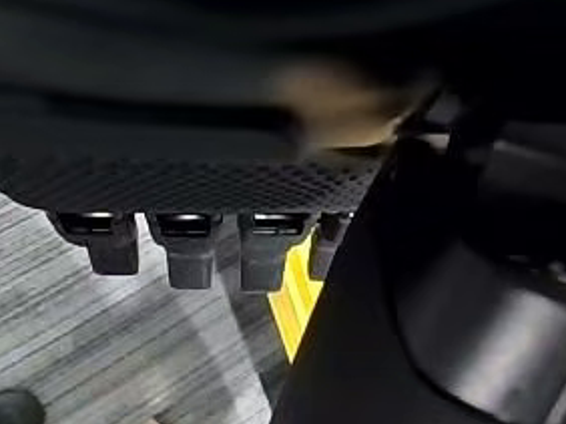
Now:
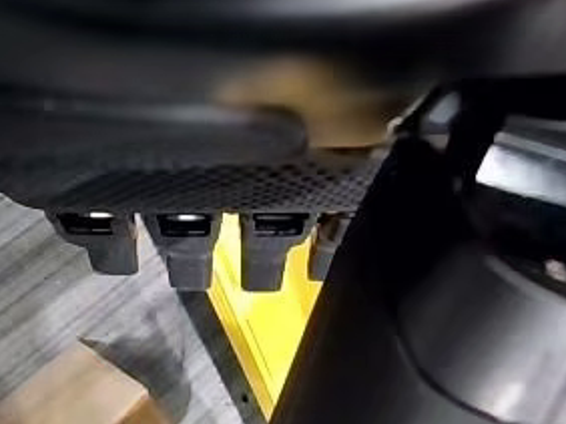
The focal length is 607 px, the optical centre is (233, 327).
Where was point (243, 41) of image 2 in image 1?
on the gripper
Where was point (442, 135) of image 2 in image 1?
on the gripper
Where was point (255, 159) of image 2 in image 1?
on the gripper
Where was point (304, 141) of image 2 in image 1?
on the gripper
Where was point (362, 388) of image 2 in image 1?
on the gripper
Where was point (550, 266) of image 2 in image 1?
on the gripper
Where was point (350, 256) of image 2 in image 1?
on the gripper
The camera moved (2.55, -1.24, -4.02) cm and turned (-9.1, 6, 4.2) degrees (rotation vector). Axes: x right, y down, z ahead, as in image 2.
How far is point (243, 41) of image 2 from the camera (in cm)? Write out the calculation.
Same point in image 1: it moves with the camera, so can't triangulate
Depth ≈ 5.0 cm
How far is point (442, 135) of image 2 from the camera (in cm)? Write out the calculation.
Same point in image 1: it moves with the camera, so can't triangulate
Depth ≈ 6.0 cm
